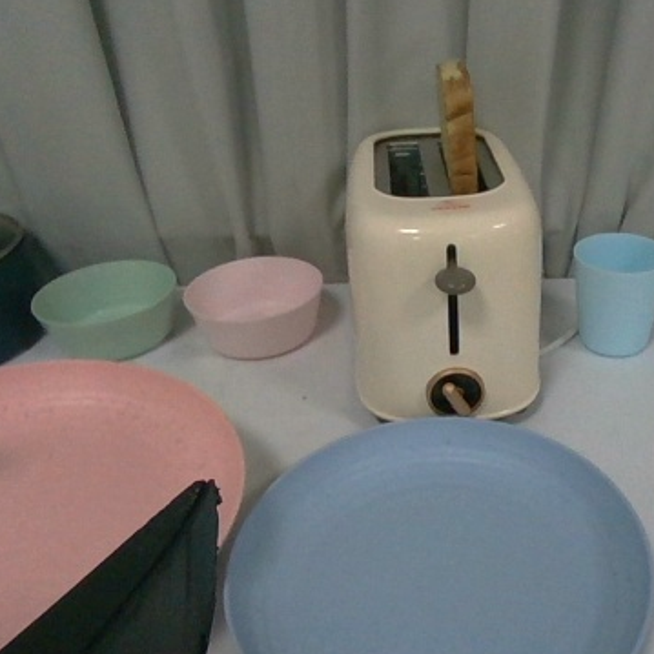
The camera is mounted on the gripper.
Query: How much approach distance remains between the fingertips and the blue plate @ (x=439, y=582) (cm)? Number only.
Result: 19.8
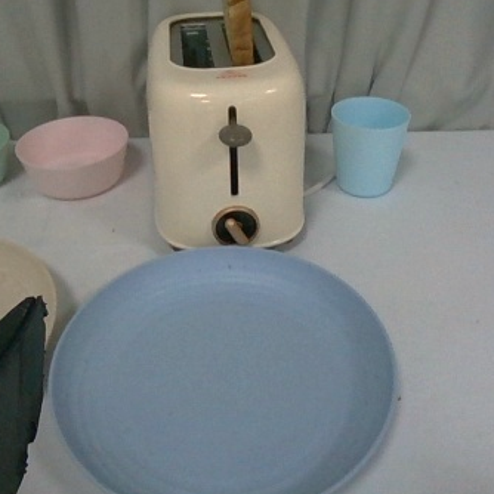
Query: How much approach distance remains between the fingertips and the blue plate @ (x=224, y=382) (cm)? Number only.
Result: 19.6
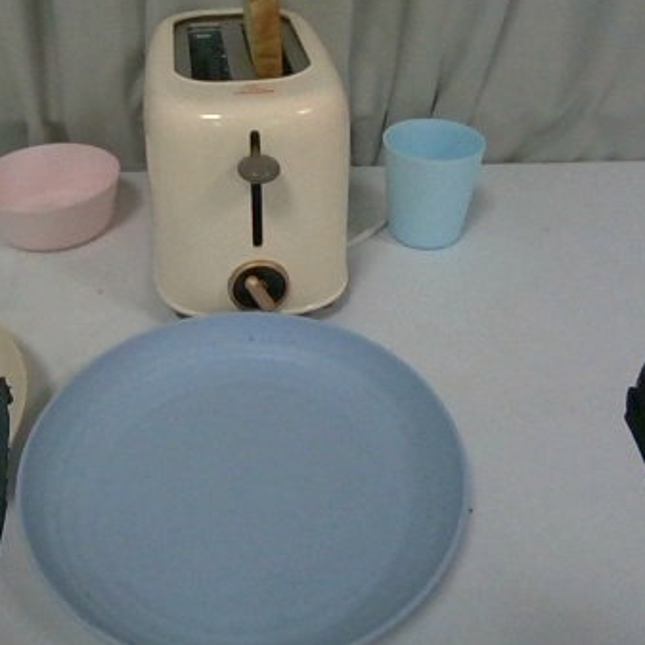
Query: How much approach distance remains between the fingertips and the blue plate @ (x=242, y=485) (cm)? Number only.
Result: 19.8
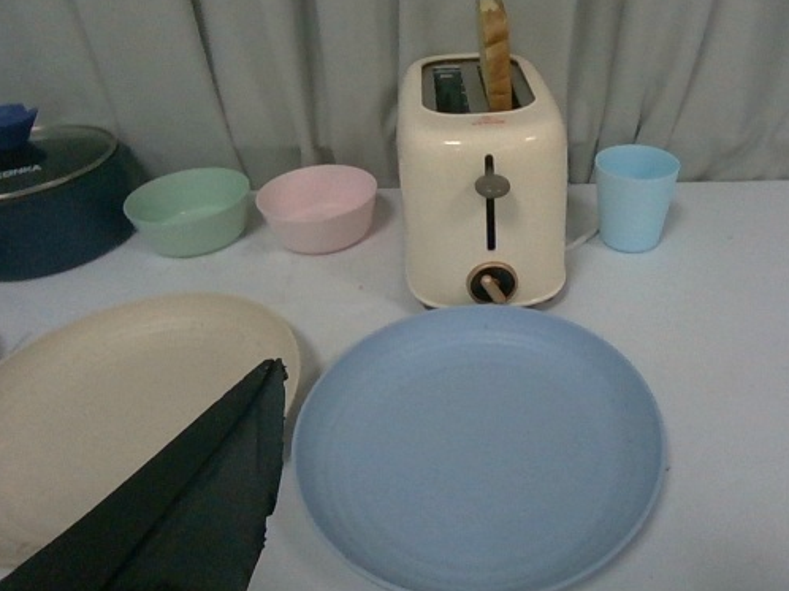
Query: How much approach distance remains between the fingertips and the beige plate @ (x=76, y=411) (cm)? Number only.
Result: 23.3
